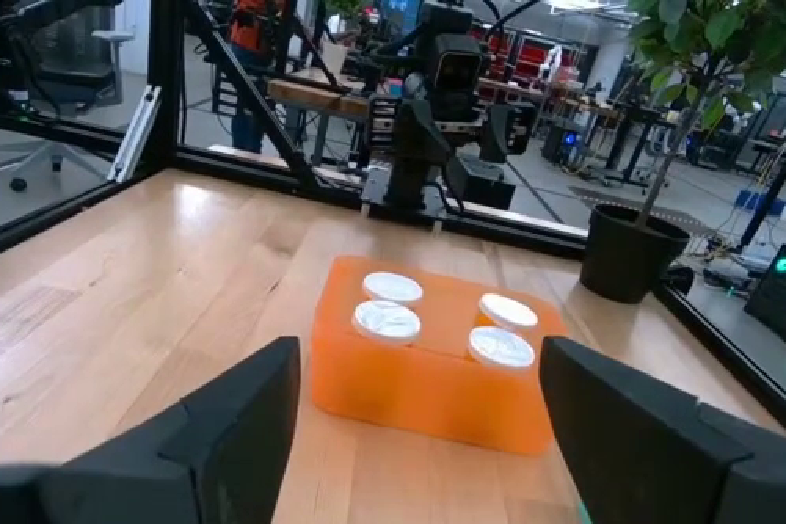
Distance of the orange bin from the lens? Answer in mm. A rough figure will do. Digits only.
Answer:
324
Exceeds 24 mm in width: the white cap at (386, 322)? (yes/no)
Answer:
Yes.
How far off is the white cap at (386, 322) from the orange bin at (418, 386)? Answer in mm. A rough figure will do. Digits only.
Answer:
46
